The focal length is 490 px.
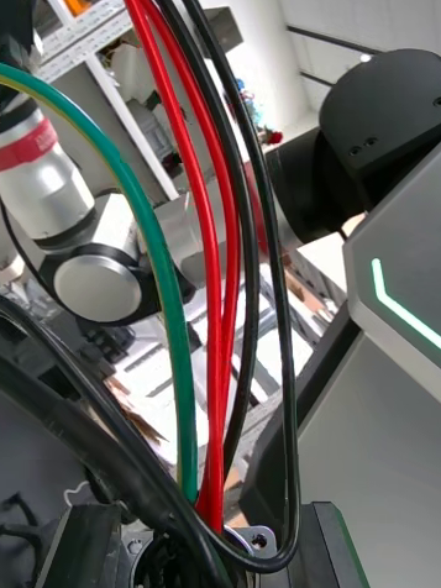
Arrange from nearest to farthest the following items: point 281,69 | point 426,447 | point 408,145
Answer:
point 426,447 < point 408,145 < point 281,69

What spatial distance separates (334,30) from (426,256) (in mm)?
4181

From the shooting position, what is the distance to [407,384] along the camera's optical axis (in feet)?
0.752

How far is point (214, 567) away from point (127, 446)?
0.085 ft

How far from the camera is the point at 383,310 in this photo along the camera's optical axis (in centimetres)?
24.1

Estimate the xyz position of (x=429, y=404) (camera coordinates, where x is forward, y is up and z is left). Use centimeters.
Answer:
(21.7, -5.0, -9.4)

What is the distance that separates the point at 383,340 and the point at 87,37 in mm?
2869

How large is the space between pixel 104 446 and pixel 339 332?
210 millimetres

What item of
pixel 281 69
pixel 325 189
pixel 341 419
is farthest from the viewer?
pixel 281 69

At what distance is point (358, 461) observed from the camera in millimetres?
230

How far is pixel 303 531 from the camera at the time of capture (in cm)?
9.6

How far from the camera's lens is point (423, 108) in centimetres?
33.7

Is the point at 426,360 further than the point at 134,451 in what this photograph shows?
Yes

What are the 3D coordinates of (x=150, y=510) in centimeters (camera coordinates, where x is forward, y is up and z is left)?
(8.5, -3.9, 1.2)

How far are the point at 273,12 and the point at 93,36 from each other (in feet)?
7.309

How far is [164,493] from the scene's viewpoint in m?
0.085

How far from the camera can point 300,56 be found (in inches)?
175.95

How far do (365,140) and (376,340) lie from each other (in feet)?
0.564

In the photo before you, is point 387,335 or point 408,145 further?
point 408,145

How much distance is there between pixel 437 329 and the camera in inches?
8.62

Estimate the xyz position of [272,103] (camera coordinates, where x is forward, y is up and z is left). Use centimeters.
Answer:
(455.6, 179.1, -48.5)

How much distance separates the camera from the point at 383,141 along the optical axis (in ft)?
1.127
